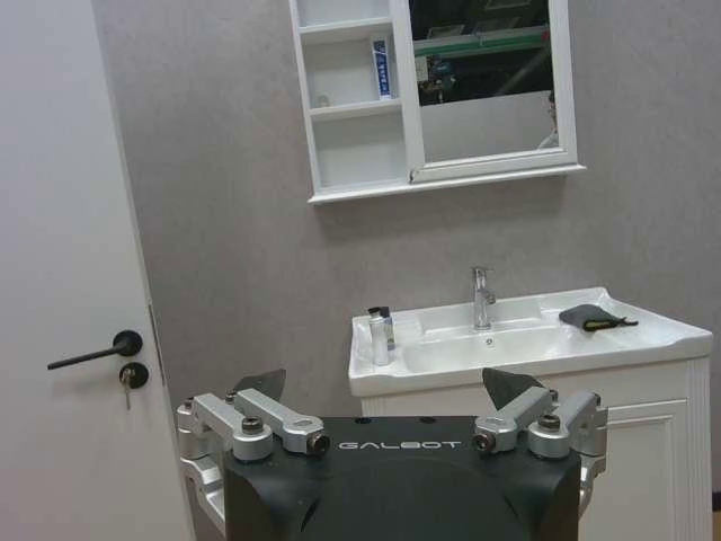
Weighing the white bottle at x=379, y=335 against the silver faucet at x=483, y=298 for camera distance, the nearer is the white bottle.
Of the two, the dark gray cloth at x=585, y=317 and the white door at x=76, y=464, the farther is the dark gray cloth.
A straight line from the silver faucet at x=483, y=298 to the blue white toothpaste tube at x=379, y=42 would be 792 mm long.
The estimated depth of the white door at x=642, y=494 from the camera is 983 mm.
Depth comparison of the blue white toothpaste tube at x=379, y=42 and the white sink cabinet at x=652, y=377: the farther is the blue white toothpaste tube.
